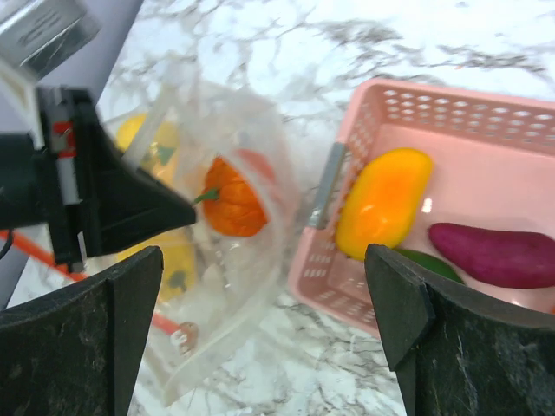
Right now, the basket at 488,142 is 28.9 cm from the gripper tips.
